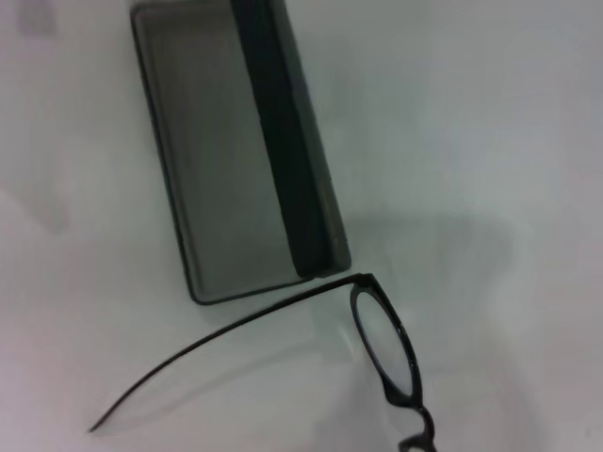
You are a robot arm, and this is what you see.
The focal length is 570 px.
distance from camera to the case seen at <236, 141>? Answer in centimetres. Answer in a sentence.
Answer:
The estimated depth of the case seen at <236, 141> from the camera is 31.9 cm.
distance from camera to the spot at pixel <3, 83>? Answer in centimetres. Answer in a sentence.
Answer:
The estimated depth of the spot at pixel <3, 83> from the camera is 29.1 cm.
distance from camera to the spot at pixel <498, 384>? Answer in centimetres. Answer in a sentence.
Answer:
The estimated depth of the spot at pixel <498, 384> from the camera is 34.2 cm.
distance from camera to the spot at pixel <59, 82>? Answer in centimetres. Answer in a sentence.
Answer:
The estimated depth of the spot at pixel <59, 82> from the camera is 30.0 cm.
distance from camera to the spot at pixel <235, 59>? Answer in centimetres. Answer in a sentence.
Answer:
The estimated depth of the spot at pixel <235, 59> from the camera is 32.6 cm.
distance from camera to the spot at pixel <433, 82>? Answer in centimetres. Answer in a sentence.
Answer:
The estimated depth of the spot at pixel <433, 82> from the camera is 36.4 cm.
